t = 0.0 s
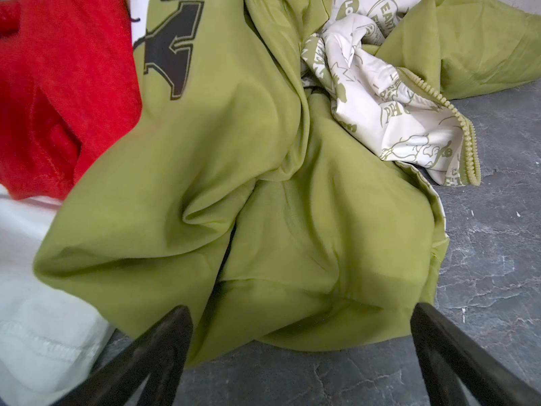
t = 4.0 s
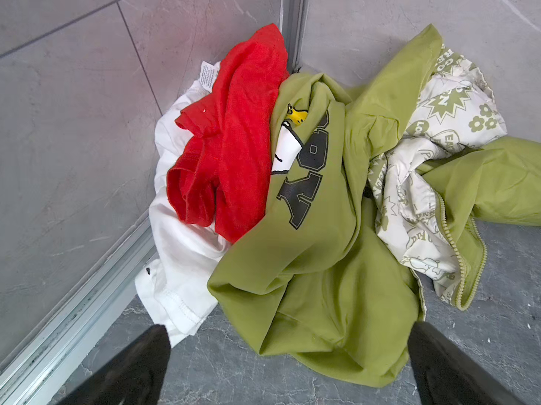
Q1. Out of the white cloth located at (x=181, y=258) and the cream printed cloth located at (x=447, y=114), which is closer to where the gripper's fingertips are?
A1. the white cloth

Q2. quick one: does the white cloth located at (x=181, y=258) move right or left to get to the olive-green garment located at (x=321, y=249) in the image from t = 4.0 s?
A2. right

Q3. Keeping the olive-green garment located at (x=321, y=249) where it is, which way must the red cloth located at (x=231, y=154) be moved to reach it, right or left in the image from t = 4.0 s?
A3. right

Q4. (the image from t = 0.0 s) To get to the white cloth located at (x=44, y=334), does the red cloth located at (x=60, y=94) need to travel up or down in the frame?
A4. down

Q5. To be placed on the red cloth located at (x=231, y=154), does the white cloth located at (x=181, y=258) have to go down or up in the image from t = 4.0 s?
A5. up

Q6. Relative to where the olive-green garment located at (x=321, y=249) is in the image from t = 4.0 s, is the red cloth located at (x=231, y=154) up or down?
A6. up

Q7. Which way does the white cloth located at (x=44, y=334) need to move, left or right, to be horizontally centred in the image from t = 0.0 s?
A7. right

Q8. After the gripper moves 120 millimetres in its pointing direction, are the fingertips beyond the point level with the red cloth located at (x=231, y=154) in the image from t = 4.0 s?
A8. nope

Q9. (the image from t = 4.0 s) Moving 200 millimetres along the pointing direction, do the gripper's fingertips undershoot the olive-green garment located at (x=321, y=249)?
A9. nope

